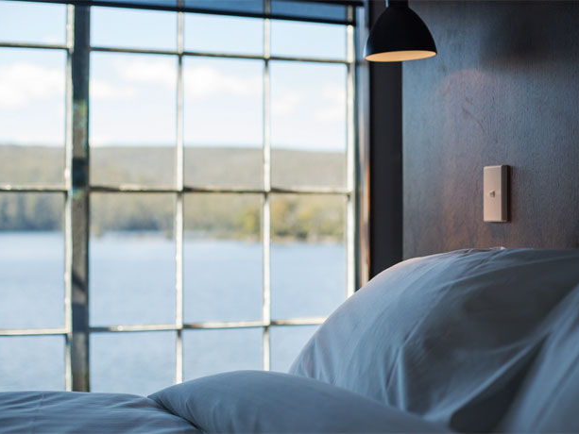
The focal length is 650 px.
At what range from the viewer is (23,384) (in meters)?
23.8

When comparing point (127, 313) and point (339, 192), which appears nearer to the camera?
point (339, 192)

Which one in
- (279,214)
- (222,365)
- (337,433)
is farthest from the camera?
(222,365)

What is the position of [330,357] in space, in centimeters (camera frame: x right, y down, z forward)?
(7, 24, 112)

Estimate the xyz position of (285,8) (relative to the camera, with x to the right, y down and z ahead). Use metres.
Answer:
(-0.01, -0.80, 2.47)

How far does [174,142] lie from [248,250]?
31.4 metres

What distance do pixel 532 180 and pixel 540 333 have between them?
0.56 meters

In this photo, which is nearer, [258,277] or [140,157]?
[140,157]

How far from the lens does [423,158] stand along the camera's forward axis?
5.99 feet

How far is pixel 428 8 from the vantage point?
183cm

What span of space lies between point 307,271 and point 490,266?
31158 mm

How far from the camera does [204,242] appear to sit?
118 ft

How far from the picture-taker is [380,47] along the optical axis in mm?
1610

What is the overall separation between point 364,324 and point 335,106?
66.5ft

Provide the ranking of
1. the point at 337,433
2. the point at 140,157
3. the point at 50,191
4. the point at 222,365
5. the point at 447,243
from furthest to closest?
the point at 222,365, the point at 140,157, the point at 50,191, the point at 447,243, the point at 337,433

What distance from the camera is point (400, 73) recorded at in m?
2.47

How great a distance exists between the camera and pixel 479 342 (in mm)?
880

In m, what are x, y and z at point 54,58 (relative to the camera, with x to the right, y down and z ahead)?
(-9.34, -6.28, 25.65)

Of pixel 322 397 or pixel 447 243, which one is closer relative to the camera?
pixel 322 397

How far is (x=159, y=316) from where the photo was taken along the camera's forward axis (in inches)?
1094

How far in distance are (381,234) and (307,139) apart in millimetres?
8991

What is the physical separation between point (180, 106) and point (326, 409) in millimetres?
1812

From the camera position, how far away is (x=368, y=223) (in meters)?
2.46
